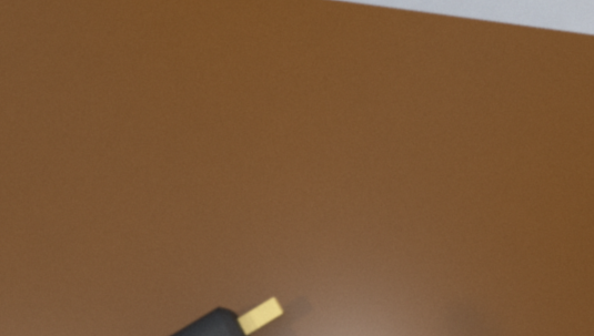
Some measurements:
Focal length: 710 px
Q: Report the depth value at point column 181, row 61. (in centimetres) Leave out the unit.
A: 29.6
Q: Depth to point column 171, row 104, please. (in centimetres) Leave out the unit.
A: 29.1
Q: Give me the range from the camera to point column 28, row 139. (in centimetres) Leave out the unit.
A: 29.4
